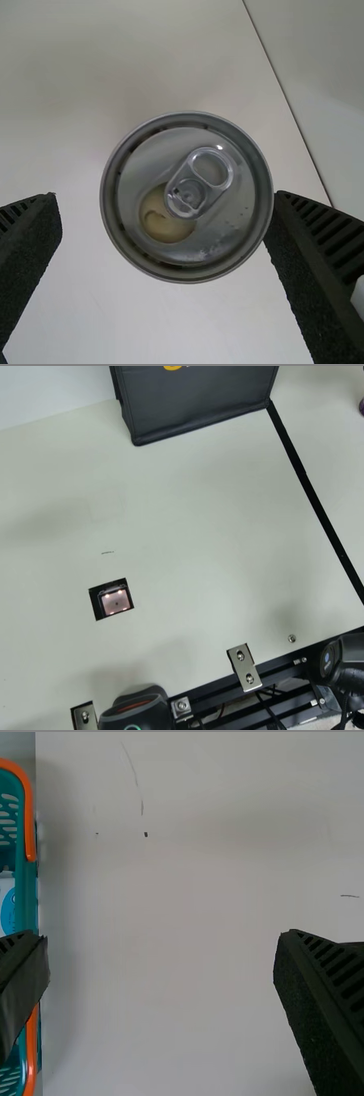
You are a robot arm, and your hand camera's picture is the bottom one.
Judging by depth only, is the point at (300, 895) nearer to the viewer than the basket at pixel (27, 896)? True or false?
False
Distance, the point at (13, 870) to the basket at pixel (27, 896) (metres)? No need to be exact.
Approximately 0.24 m
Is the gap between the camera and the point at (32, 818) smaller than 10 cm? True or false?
False
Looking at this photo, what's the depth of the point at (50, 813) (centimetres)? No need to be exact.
Approximately 38 cm
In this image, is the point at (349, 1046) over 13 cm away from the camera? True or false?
False
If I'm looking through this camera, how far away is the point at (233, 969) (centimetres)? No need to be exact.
Approximately 36 cm
